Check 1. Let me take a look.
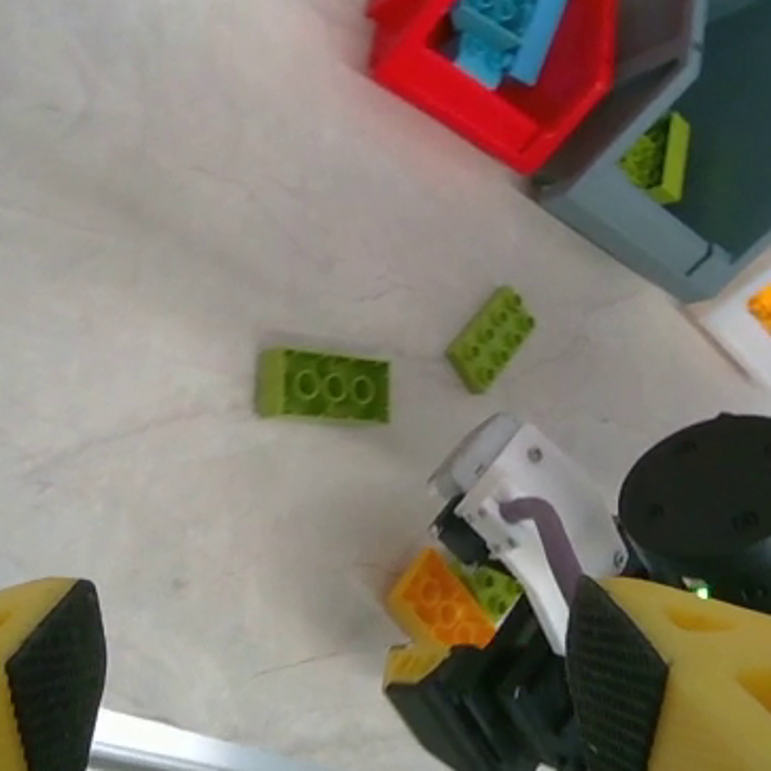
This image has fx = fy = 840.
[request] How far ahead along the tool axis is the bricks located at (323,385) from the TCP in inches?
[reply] 10.4 in
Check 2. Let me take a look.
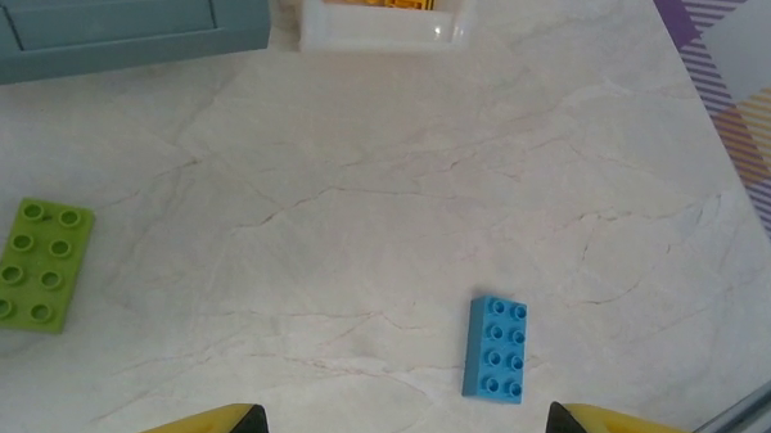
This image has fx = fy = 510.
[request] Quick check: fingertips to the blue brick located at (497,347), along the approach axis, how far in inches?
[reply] 7.3 in
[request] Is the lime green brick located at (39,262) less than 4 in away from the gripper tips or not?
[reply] No
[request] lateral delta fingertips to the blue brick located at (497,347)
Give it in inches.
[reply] Right 2.3 in
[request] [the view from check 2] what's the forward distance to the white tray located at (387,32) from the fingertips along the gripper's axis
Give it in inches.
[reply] 11.3 in
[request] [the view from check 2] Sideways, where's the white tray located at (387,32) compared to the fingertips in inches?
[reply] Left 0.4 in
